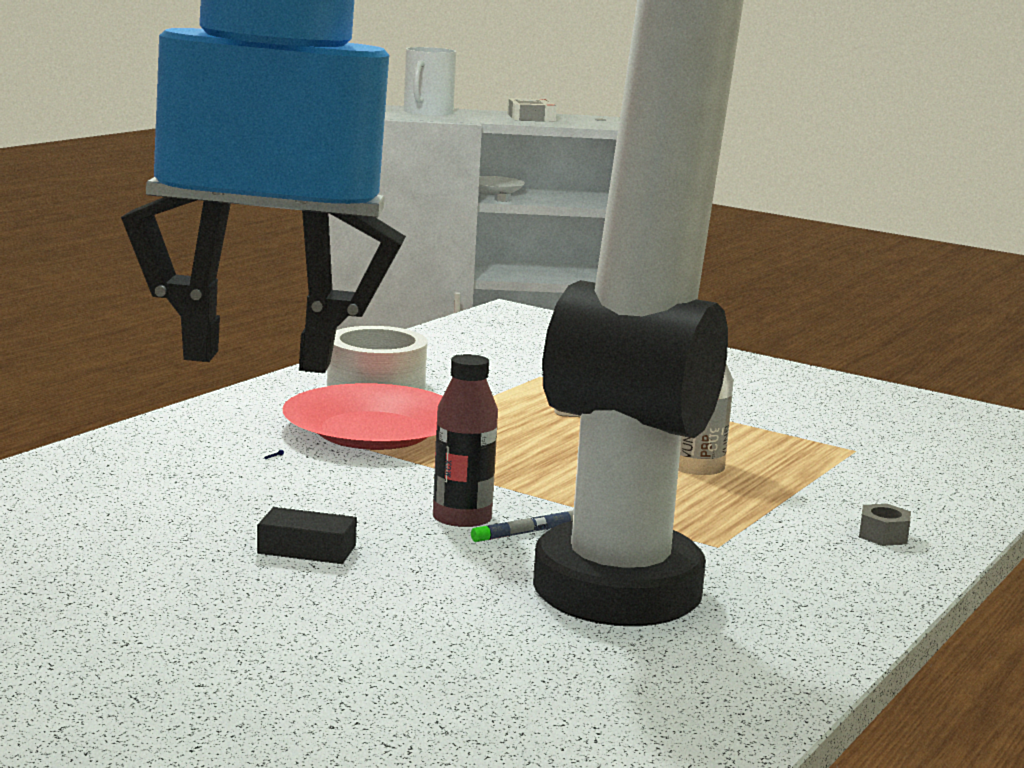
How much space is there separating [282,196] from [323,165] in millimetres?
21

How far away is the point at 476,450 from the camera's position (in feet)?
4.191

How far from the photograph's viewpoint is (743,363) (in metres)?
1.793

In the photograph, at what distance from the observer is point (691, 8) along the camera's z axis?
1076 mm

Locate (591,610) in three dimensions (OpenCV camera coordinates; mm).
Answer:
(55, 157, 1134)

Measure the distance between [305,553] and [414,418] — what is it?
0.338m

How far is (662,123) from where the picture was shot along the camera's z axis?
108.7 cm

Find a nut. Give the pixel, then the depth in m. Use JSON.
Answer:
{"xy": [885, 524], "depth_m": 1.301}

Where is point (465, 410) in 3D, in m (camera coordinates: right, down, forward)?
(-0.036, 0.021, 1.268)

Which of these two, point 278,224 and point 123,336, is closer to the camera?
point 123,336

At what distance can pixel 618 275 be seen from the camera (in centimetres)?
110.6

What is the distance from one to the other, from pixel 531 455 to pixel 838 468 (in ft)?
0.915

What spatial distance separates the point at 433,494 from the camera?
1310 millimetres

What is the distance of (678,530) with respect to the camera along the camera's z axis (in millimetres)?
1313

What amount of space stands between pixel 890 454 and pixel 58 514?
0.751m

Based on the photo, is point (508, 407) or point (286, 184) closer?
point (286, 184)

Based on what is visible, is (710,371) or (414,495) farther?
(414,495)

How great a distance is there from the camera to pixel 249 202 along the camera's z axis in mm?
674
